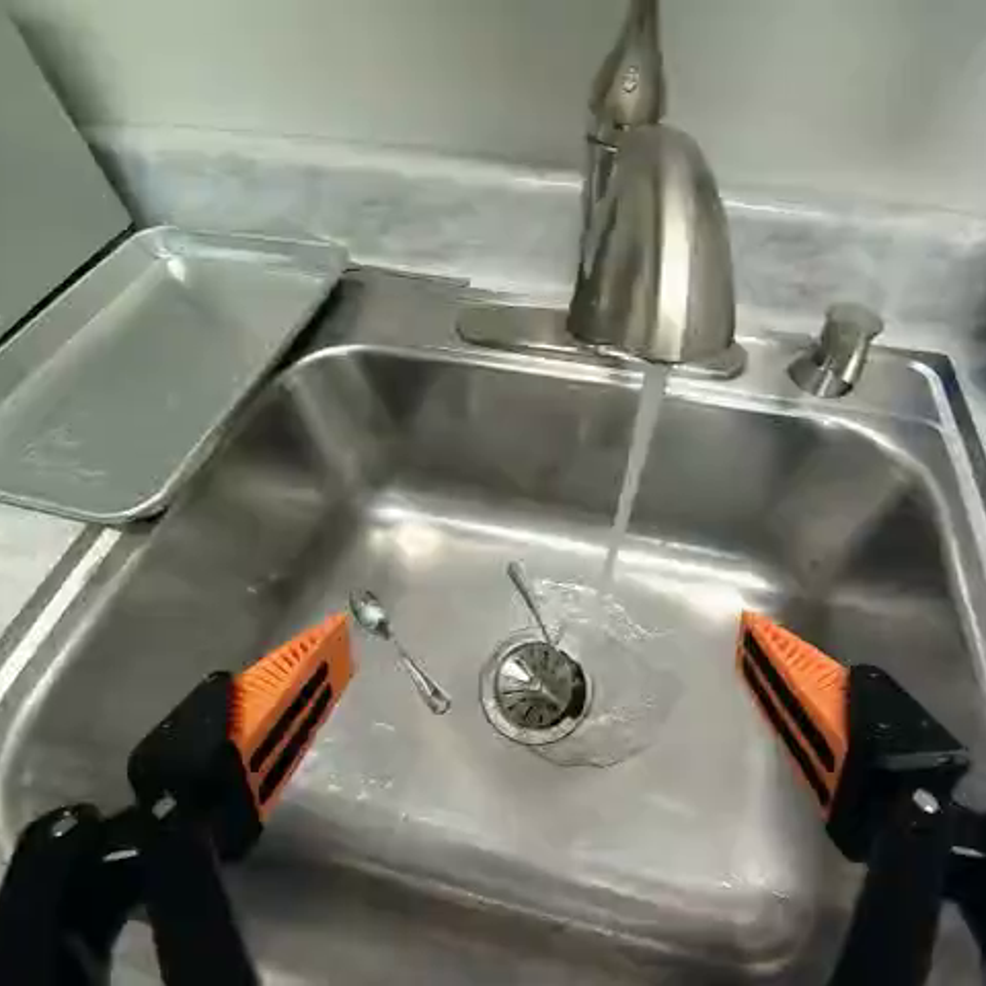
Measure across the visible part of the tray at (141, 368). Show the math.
Actual span ≈ 32.2 cm
Opposite edges: (3, 500), (278, 238)
Span in the image = √((278 - 3)² + (500 - 238)²) = 380 px
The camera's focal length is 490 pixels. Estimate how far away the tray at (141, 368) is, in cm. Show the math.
Depth = focal length × actual span / span in the image = 490 × 32.2 / 380 = 41.5 cm
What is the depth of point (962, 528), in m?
0.340
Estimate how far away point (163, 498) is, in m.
0.327
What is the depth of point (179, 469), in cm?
32.9
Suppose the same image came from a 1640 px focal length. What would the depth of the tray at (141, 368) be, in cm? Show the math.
Depth = focal length × actual span / span in the image = 1640 × 32.2 / 380 = 139.0 cm
